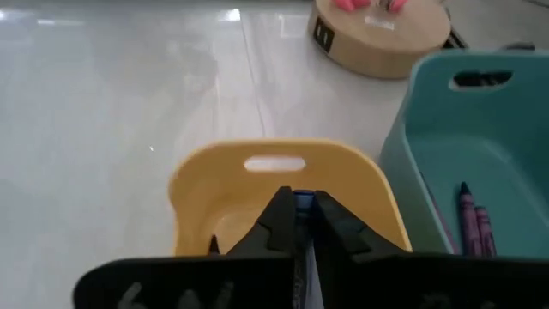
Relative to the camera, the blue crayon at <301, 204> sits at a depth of 10cm.
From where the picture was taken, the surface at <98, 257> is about 16cm away.
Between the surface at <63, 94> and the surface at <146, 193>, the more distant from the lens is the surface at <63, 94>.
